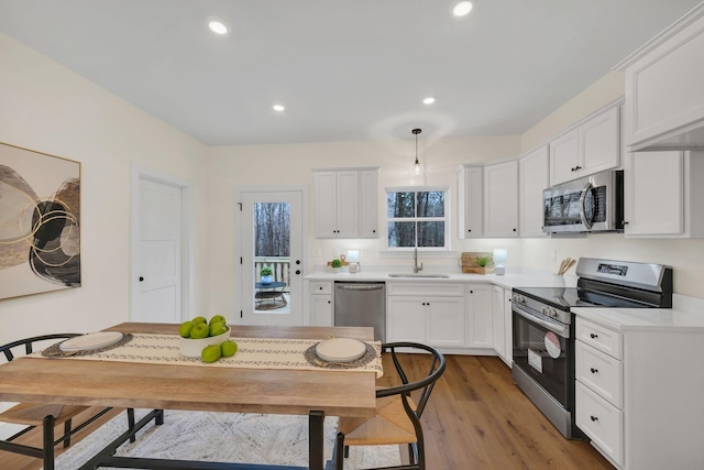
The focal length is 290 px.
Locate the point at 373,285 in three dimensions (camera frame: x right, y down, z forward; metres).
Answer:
(0.26, 0.60, 3.40)

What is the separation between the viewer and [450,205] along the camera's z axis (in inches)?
155

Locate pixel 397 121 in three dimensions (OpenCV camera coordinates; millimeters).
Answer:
(532, -1321, 3324)

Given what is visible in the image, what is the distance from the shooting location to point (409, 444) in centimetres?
141

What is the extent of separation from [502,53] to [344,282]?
8.65ft

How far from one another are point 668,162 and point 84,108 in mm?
4282

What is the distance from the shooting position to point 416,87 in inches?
102

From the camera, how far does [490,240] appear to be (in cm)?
381

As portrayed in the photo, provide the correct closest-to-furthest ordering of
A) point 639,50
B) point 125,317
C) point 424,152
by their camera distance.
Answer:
point 639,50, point 125,317, point 424,152

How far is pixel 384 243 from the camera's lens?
13.2ft

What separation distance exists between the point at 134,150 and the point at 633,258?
460 centimetres

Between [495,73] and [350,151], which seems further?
[350,151]

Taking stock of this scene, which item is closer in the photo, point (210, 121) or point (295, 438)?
point (295, 438)

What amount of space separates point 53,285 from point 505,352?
4046 mm

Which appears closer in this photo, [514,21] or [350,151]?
[514,21]

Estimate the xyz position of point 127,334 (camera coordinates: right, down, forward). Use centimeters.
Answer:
(-135, 59, 171)

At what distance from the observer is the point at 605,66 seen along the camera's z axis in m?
2.29

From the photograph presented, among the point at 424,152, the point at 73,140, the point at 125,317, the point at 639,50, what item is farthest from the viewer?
the point at 424,152

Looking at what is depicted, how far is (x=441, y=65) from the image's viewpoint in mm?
2256

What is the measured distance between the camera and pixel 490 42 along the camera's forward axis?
1984 millimetres

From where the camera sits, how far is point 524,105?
2.95m

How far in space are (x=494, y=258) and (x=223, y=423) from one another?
338cm

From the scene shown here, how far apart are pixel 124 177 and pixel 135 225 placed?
48 cm
